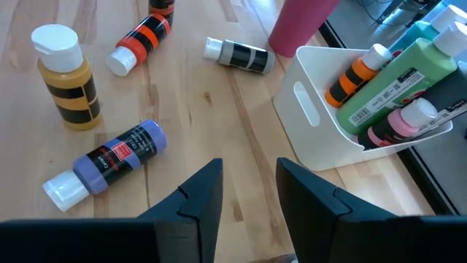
1. I need the width of the white flip cap.
27 millimeters
2. closest to cam between the white flip cap and the lilac bottle?
the white flip cap
